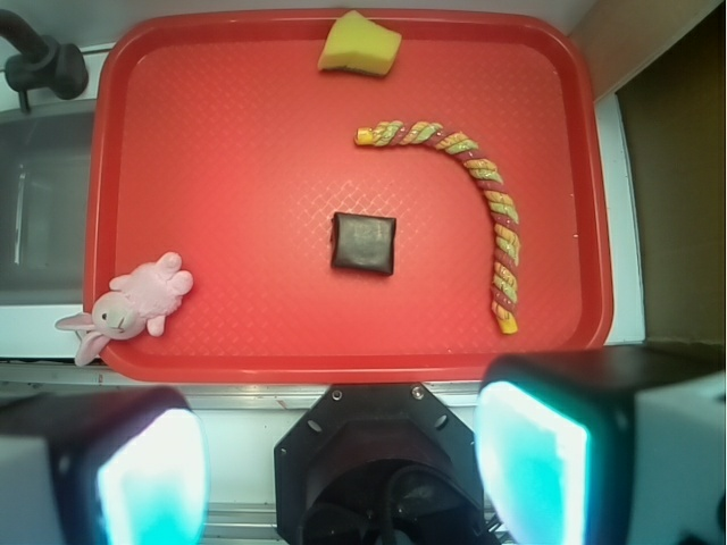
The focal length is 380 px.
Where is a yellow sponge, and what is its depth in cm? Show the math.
Position in the image: (361, 44)
Endpoints: (327, 36), (393, 61)
Size in pixels = √((393 - 327)² + (61 - 36)²) = 71 px
Physical size ≈ 5.6 cm
Depth = focal length · physical size / size in pixels = 380 · 5.6 / 71 = 30.0 cm
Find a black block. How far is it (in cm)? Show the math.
Position in the image: (364, 244)
Endpoints: (333, 240), (393, 247)
Size in pixels = √((393 - 333)² + (247 - 240)²) = 60 px
Physical size ≈ 4.3 cm
Depth = focal length · physical size / size in pixels = 380 · 4.3 / 60 = 27.2 cm
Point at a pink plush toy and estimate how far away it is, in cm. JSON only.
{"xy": [131, 304], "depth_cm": 25.8}
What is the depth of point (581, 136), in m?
0.297
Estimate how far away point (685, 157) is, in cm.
25.6
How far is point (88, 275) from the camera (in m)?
0.273
